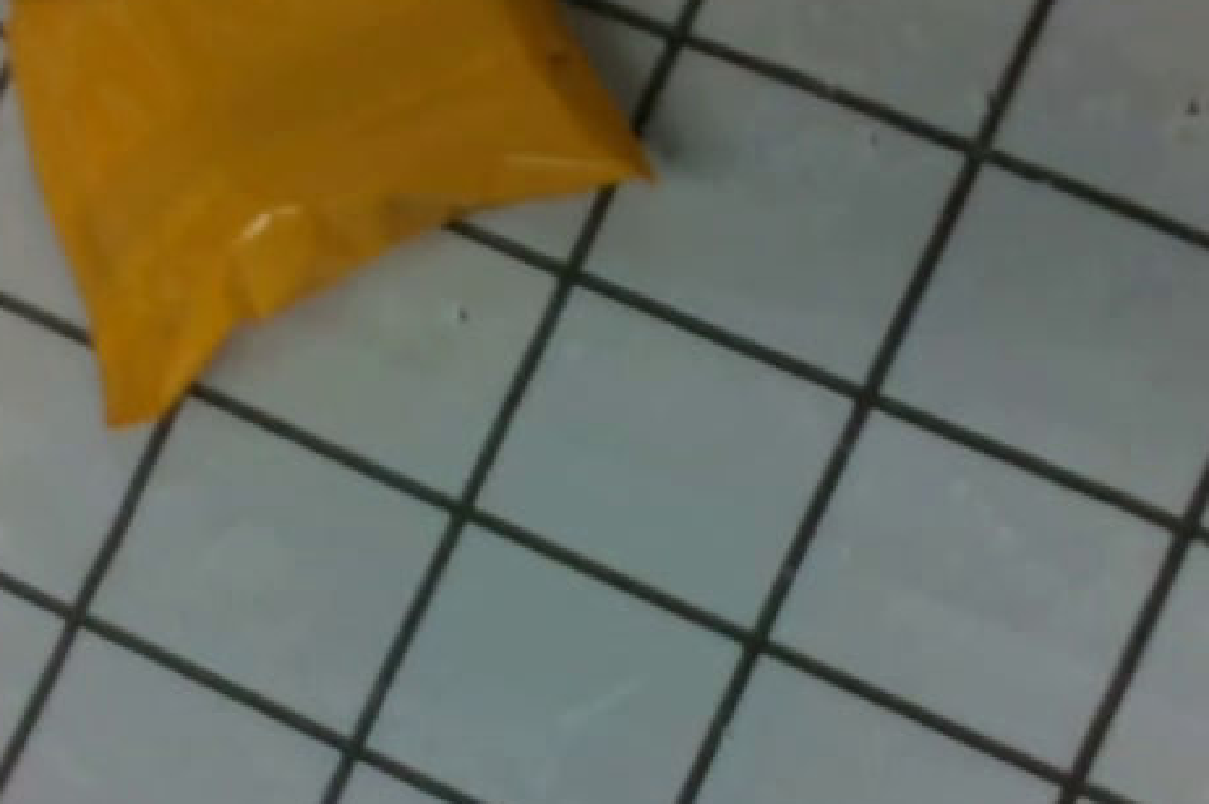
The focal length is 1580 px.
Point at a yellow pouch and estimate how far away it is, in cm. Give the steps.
Position in the image: (246, 126)
Edges: (52, 216), (586, 60)
Apparent span = √((586 - 52)² + (216 - 60)²) = 556 px
Physical span ≈ 8.4 cm
Depth = focal length × physical span / apparent span = 1580 × 8.4 / 556 = 23.9 cm
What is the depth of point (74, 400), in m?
0.251
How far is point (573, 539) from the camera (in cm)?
24.0
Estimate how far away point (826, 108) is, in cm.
24.3
